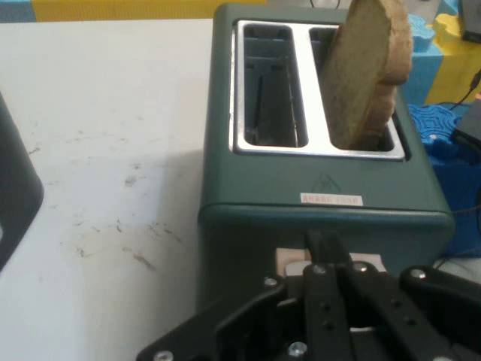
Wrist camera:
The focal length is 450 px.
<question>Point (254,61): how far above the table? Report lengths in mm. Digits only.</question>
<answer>128</answer>
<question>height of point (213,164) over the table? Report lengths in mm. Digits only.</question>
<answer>155</answer>
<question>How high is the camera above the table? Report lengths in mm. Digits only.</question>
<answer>320</answer>
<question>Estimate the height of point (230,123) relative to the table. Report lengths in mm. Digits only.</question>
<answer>157</answer>
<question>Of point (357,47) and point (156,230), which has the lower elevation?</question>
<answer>point (156,230)</answer>
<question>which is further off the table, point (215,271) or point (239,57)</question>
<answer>point (239,57)</answer>
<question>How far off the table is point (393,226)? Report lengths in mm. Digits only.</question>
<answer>152</answer>
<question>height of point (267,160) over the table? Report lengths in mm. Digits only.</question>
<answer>158</answer>
